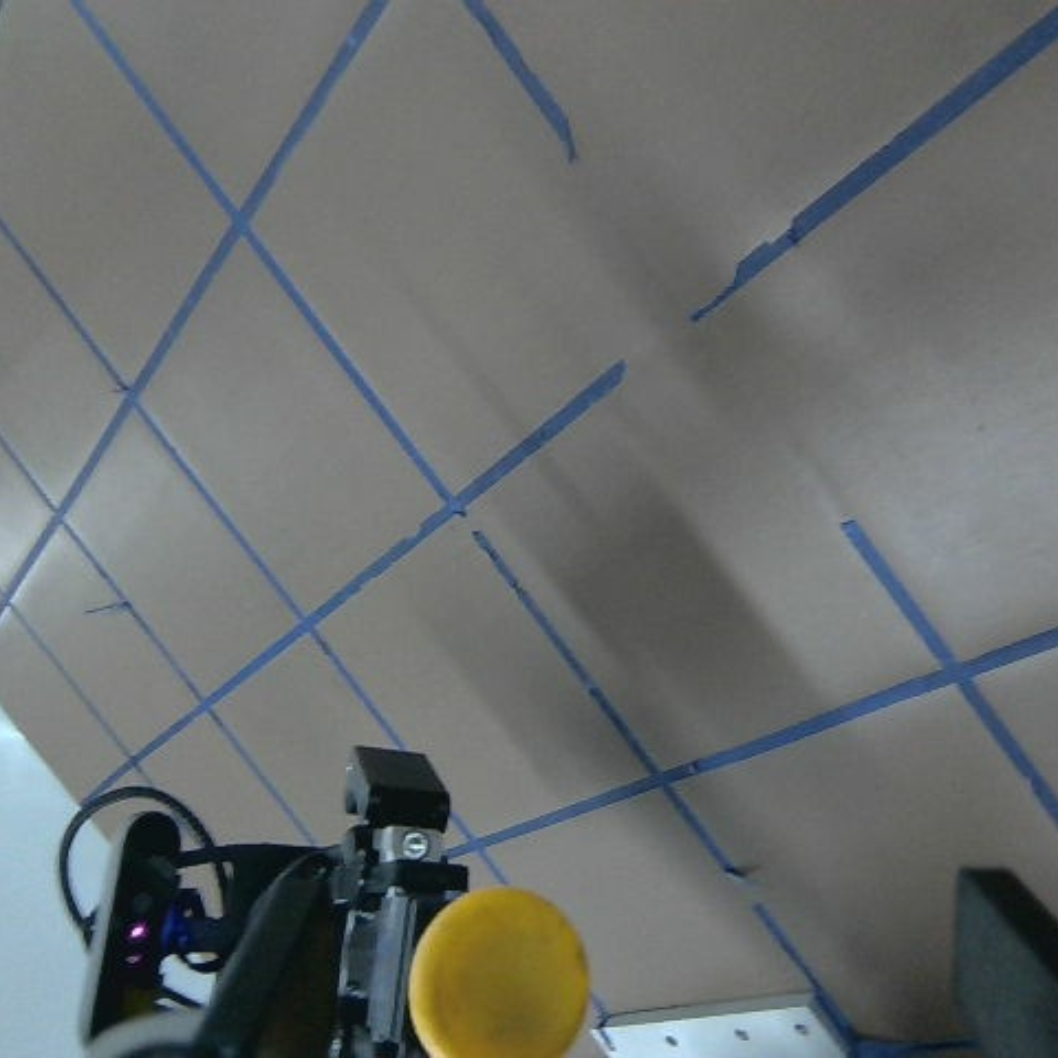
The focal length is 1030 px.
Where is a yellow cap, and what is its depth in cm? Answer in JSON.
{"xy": [501, 964], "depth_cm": 27.5}
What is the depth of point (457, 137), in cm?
57.3
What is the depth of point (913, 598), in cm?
54.7
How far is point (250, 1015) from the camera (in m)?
0.11
